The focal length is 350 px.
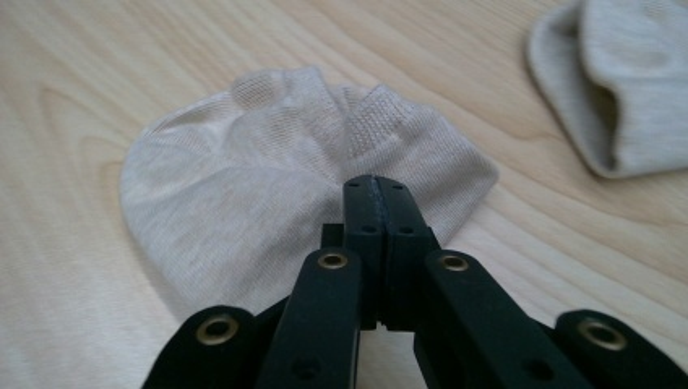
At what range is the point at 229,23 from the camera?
159 millimetres

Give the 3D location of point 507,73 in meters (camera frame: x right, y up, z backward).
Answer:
(0.072, 0.053, -0.154)

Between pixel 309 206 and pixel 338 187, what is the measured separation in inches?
0.43

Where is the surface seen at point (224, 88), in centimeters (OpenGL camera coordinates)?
(-4.6, 4.1, -13.8)

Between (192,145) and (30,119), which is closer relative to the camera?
(192,145)

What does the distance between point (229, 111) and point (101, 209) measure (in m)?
0.051

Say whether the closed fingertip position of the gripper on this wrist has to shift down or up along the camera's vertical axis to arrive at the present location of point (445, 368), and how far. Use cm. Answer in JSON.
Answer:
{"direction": "down", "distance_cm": 2.5}

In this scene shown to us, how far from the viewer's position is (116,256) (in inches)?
4.11

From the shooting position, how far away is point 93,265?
0.337 ft

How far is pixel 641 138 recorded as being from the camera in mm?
116

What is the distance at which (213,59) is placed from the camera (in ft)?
0.483

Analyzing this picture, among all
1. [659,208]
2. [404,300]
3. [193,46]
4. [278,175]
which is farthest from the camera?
[193,46]

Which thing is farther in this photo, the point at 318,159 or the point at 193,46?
the point at 193,46

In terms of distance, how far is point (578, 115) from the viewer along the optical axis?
0.453 ft

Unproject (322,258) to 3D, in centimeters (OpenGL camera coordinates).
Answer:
(-0.4, -1.3, -7.0)

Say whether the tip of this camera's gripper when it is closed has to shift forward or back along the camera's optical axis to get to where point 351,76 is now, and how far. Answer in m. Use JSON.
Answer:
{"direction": "forward", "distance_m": 0.035}

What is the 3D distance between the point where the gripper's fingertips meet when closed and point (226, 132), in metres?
0.054

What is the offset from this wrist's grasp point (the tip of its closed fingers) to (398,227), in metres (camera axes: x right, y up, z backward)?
(0.003, -0.001, 0.037)

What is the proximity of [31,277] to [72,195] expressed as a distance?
0.027 m

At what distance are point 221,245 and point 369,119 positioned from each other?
0.056 metres

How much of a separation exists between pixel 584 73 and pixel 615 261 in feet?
0.258

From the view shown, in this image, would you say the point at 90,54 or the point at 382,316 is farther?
the point at 90,54

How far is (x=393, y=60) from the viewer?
6.05 inches

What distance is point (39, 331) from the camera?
94 mm

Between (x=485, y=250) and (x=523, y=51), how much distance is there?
0.341 feet

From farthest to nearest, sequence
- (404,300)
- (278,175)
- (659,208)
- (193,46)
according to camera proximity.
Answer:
(193,46)
(659,208)
(278,175)
(404,300)

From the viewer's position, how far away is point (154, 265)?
9.5cm
